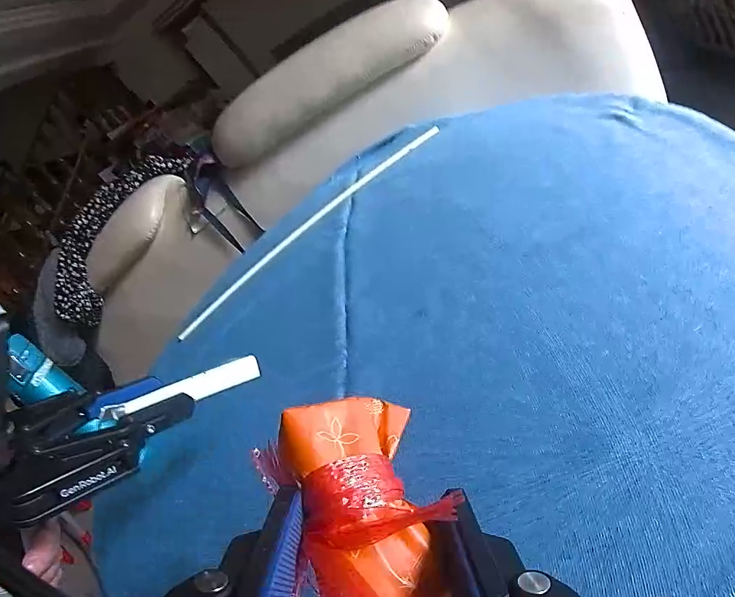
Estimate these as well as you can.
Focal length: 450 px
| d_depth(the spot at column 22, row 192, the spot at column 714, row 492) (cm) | 239.1 |
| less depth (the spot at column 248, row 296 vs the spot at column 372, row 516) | spot at column 372, row 516 |
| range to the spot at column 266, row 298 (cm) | 58.8 |
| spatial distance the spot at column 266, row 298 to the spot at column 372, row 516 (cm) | 51.4 |
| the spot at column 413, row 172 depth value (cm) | 62.8 |
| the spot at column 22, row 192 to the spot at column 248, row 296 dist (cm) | 317.2 |
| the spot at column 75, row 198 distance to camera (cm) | 288.0 |
